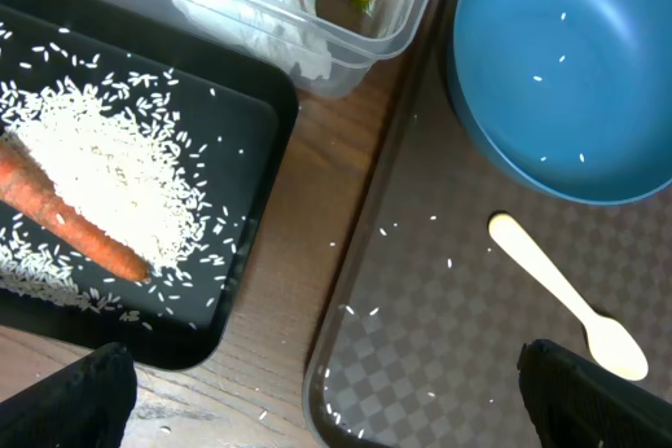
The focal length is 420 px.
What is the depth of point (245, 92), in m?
0.286
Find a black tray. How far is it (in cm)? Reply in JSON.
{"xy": [247, 113], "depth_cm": 28.7}
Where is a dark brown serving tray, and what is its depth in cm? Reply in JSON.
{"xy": [431, 323], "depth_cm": 29.5}
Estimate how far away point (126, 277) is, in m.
0.255
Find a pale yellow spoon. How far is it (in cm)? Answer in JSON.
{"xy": [619, 355], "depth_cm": 31.1}
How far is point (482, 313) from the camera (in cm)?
30.2
